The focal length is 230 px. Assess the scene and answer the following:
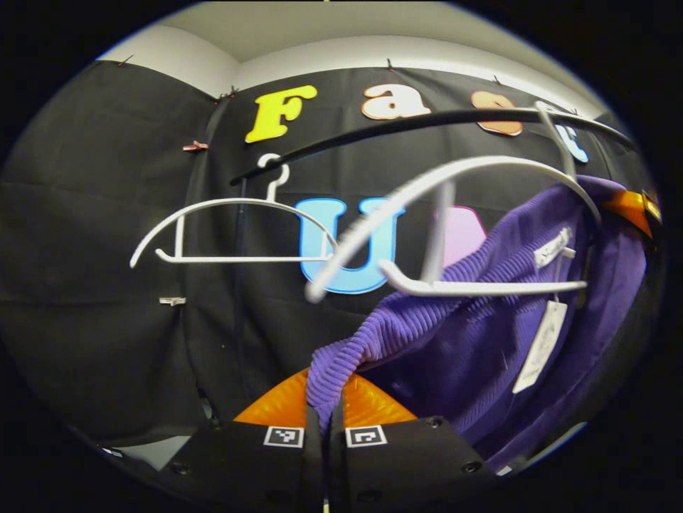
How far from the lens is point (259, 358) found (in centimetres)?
71.5

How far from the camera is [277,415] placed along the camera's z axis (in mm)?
76

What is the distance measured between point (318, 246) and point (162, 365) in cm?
91.2

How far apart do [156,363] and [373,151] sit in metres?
1.25

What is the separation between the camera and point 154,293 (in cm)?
67.4

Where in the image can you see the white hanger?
(437, 238)

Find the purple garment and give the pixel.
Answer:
[472, 334]

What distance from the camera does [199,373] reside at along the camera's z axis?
0.81m

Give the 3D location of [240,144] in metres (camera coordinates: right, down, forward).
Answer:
(-0.393, -0.513, 0.741)

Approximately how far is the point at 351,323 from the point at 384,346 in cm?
53.2

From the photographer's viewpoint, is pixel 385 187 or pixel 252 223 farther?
pixel 252 223

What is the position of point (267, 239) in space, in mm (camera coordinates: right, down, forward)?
(-244, -63, 718)

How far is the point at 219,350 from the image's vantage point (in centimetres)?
77.8

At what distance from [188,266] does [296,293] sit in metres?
0.56

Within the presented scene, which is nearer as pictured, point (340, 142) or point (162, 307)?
point (340, 142)

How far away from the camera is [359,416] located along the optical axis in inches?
3.13

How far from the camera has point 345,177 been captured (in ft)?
2.08

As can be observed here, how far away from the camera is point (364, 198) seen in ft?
2.03
